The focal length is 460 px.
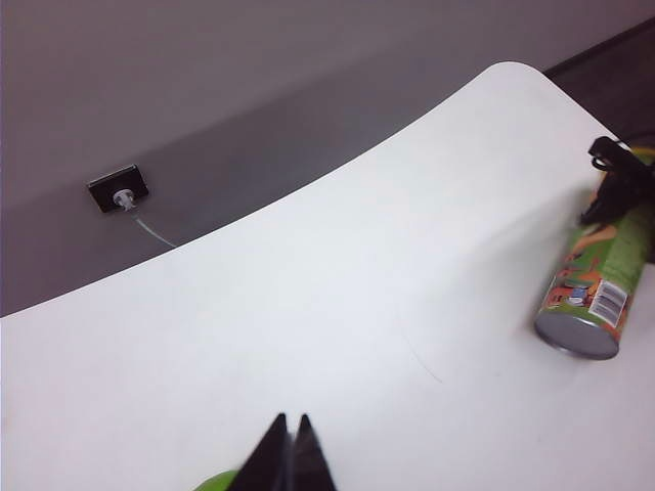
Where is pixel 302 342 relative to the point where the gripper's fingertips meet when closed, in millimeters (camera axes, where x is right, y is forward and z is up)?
(-21, 317, -47)

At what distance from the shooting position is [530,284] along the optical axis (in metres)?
0.459

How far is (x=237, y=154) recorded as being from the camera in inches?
36.92

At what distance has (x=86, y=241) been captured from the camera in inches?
34.31

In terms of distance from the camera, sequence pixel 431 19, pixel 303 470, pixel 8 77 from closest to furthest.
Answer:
pixel 303 470 < pixel 8 77 < pixel 431 19

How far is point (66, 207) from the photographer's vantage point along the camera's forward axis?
2.585 feet

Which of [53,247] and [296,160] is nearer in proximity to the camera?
[53,247]

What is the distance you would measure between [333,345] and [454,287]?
132 millimetres

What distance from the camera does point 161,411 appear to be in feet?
1.229

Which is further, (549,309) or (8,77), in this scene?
(8,77)

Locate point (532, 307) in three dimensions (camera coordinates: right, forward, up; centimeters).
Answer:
(18.8, 44.7, -5.8)

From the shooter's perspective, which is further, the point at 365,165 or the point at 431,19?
the point at 431,19

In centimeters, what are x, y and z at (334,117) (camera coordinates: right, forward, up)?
(-0.5, 103.1, 28.8)

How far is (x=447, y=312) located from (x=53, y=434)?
1.122ft

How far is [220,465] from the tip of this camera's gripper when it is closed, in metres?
0.306

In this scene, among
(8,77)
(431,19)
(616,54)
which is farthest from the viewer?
(616,54)

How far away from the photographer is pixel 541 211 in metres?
0.503

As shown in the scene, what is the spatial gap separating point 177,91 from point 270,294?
47.0cm

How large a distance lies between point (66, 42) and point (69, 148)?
0.568 feet

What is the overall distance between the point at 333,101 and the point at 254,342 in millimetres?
705

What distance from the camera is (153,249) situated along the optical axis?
994 mm

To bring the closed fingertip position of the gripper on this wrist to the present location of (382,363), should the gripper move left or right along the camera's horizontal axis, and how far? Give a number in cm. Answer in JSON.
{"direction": "right", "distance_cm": 5.0}

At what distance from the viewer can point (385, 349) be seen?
16.33 inches

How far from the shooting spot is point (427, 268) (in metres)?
0.457

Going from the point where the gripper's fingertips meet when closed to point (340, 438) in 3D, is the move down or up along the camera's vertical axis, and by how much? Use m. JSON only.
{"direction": "down", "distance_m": 0.117}

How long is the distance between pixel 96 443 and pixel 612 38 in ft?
6.312

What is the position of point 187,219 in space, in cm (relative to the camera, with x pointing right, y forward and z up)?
(-31.6, 98.9, 5.8)
